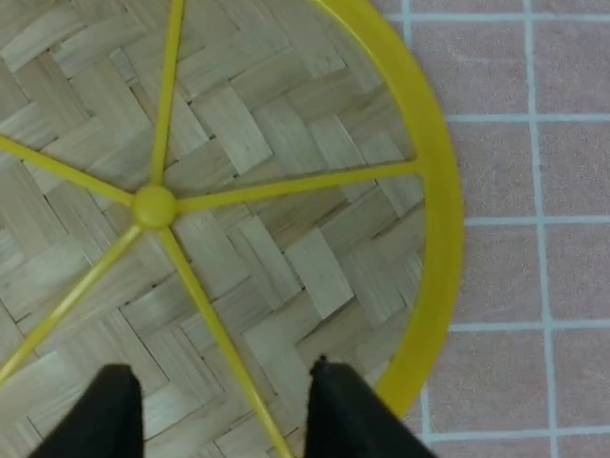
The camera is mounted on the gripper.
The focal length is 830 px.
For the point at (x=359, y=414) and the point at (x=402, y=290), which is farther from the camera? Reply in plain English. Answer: The point at (x=402, y=290) is farther.
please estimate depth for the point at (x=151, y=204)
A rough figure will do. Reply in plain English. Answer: About 249 millimeters.
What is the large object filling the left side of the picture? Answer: It is a round, flat woven item with a yellow rim and spokes, like a tray or the base of a basket.
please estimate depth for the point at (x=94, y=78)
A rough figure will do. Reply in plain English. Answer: The point at (x=94, y=78) sits about 260 millimeters away.
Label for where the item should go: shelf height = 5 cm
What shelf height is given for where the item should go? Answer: The shelf height given is 5 cm.
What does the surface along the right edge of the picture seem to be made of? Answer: It seems to be made of square ceramic or stone tiles with pale grout lines.
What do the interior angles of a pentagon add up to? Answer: The interior angles of a pentagon add up to 540 degrees.
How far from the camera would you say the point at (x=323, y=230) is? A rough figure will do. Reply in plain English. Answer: I'd say 271 millimeters.
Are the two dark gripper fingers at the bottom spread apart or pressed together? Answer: Spread apart
